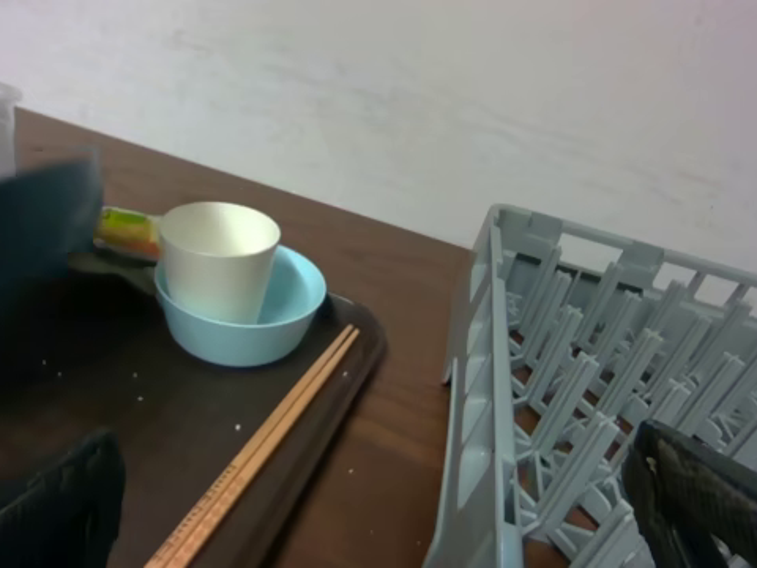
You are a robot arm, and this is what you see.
To place a caption next to the white cup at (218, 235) outside the gap between the white cup and the gripper, should it sit to the right or left of the white cup?
A: left B: right
A
To reach the white cup from the image centre, should the gripper move towards or away from the image's left edge?
A: towards B: away from
A
If this photo were printed and then turned round through a half circle, which side would the light-blue bowl at (224, 344) be on, right or left?
A: left B: right
B
Which way should the light-blue bowl at (224, 344) slide to get closer to the centre of the photo, right or left?
A: left B: right
B
If the picture stays fixed, which way must the frame move to put the black tray at (63, 365) in the centre, right or left?
A: left B: right
A
Where should a text box go to avoid covering the black tray at (63, 365), right or left?
A: right B: left
A
